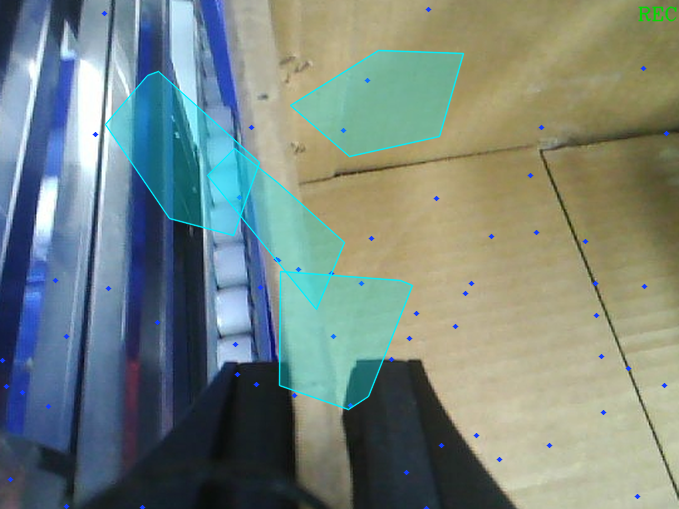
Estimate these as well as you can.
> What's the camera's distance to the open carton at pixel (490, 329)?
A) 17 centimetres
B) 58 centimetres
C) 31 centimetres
C
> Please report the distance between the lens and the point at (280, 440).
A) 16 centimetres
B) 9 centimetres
B
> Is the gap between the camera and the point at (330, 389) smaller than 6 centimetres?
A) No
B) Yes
A
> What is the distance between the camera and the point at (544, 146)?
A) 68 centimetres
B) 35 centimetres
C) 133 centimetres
B
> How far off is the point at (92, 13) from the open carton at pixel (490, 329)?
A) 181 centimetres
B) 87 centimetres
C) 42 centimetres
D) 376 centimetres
C
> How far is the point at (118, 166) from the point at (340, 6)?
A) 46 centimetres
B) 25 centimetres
B
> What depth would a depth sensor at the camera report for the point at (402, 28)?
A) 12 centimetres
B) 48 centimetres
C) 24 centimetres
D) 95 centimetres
C
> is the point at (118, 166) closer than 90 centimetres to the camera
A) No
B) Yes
B
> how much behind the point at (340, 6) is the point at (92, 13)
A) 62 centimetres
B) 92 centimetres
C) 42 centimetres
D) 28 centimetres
D
